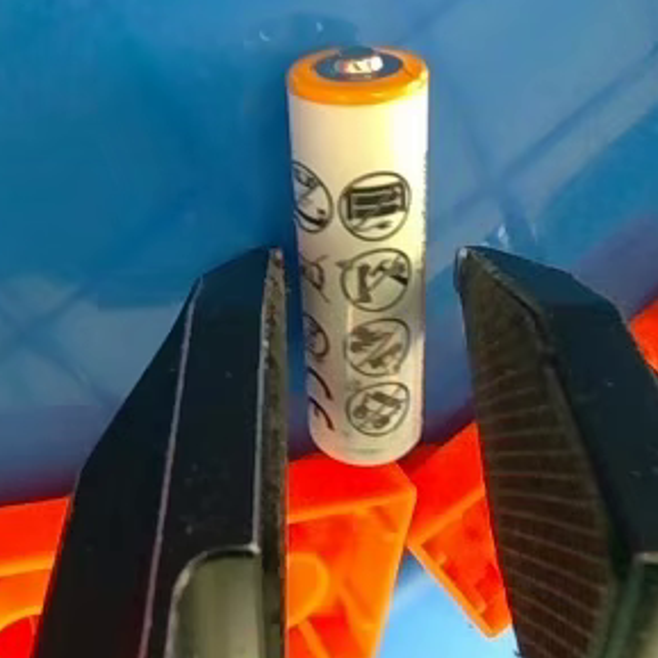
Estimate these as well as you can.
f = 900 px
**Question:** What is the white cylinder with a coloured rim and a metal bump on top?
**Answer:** A battery

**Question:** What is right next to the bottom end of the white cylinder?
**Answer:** Orange plastic pieces

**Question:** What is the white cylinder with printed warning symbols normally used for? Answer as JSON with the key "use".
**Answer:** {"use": "powering electronic devices"}

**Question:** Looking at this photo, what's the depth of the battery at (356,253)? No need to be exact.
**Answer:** 9 centimeters

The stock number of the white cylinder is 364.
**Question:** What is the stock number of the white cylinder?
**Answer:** 364

